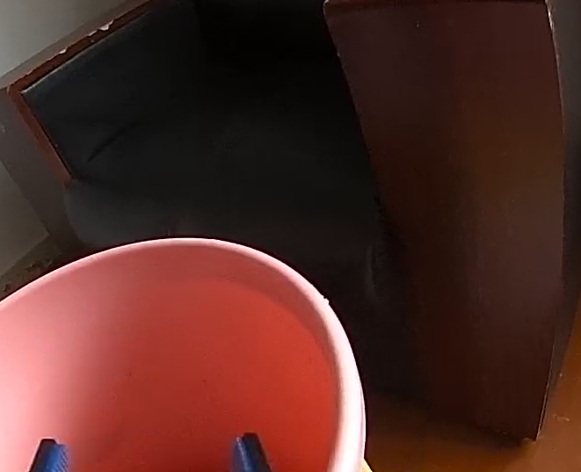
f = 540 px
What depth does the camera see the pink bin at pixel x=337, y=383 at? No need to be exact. 6 in.
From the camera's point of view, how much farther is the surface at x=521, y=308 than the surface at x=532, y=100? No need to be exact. 5 in.
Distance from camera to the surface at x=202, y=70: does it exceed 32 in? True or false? True.
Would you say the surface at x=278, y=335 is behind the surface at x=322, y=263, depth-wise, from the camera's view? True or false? False.
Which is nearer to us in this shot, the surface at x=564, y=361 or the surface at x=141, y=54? The surface at x=564, y=361.
